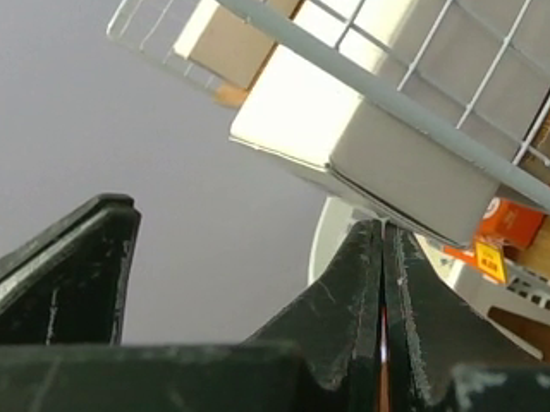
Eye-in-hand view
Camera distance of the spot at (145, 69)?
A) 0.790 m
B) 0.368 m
A
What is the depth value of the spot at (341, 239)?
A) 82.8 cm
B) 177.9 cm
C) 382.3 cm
A
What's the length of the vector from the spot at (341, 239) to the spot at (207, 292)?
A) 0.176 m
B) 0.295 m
A
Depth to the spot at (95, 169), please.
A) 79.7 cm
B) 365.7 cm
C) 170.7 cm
A
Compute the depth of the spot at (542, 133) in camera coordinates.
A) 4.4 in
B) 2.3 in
A
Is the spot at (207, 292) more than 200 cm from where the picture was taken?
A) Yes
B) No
B
